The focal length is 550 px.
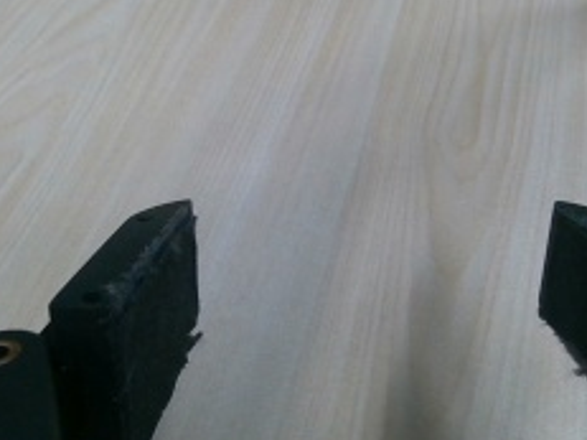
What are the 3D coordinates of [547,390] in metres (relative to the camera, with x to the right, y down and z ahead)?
(0.068, 0.046, 0.145)

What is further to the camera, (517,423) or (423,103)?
(423,103)

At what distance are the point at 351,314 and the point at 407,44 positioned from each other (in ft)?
0.404

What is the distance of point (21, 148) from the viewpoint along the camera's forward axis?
0.710 feet

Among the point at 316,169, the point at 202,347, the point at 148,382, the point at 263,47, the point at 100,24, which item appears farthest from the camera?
the point at 100,24

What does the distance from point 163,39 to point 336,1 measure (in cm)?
7.9

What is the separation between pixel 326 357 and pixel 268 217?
5.2cm

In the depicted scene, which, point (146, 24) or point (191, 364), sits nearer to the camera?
point (191, 364)

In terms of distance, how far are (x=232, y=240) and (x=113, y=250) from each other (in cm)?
9.8

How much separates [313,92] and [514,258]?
0.099 metres

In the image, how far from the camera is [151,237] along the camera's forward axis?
0.089m

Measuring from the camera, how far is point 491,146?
0.192m

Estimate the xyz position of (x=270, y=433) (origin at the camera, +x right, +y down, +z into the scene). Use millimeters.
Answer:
(-6, 56, 148)

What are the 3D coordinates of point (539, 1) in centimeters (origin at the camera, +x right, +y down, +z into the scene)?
(10.9, -9.6, 23.4)

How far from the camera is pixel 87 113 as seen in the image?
224 millimetres

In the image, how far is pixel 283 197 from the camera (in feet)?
0.624

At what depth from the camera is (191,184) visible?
19.8cm

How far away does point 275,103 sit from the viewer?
8.50 inches

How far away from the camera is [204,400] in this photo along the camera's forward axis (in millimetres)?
155

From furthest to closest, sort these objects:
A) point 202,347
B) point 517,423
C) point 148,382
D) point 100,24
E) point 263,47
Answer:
point 100,24 → point 263,47 → point 202,347 → point 517,423 → point 148,382

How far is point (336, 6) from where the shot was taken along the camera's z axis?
0.807 feet

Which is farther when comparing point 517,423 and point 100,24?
point 100,24

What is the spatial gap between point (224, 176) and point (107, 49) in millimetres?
95
